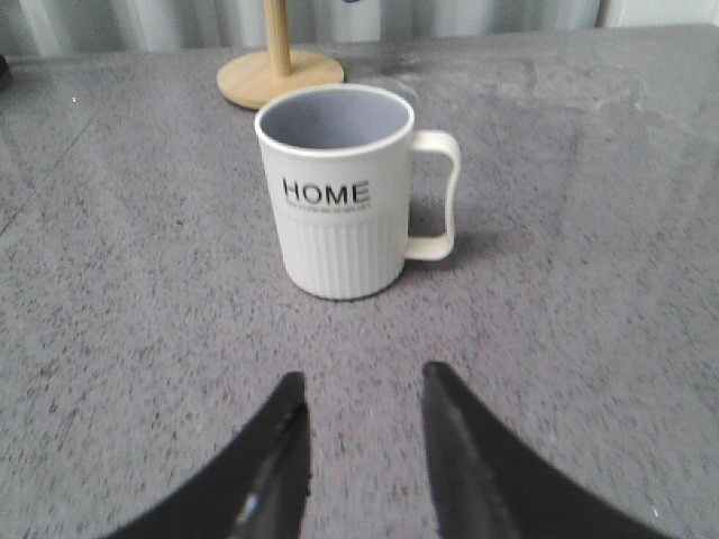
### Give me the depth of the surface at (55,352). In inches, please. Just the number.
11.7

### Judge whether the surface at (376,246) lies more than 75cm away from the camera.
No

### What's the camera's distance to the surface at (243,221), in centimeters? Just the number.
38.7

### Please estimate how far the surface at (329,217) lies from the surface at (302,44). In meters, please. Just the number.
0.457

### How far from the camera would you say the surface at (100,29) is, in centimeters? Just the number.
67.5

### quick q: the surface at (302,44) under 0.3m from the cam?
No

